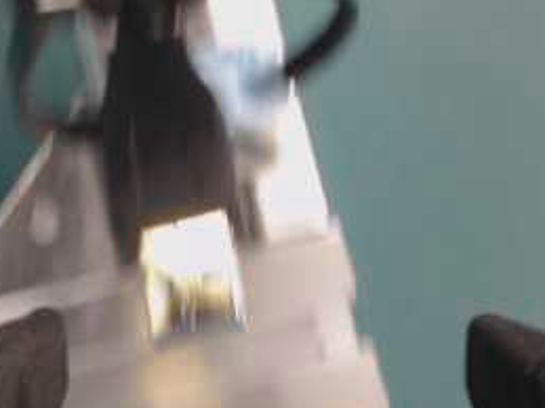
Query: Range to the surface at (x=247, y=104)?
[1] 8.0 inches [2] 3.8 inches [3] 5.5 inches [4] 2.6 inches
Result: 1
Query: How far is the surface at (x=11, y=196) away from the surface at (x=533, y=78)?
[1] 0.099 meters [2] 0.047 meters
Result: 1
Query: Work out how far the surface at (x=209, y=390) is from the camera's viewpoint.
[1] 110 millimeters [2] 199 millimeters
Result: 2
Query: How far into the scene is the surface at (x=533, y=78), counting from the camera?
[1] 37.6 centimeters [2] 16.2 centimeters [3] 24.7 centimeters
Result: 3
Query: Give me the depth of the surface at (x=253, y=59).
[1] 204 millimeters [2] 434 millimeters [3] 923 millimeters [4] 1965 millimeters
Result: 1
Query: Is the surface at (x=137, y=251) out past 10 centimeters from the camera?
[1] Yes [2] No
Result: 1
